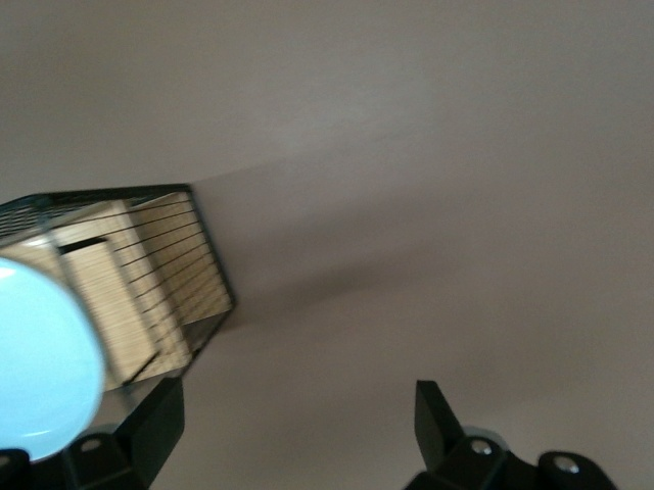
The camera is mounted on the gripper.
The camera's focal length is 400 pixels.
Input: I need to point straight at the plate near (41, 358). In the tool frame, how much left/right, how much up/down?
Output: 0.220 m to the left, 0.048 m down
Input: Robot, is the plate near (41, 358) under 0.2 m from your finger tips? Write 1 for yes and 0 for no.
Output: 0
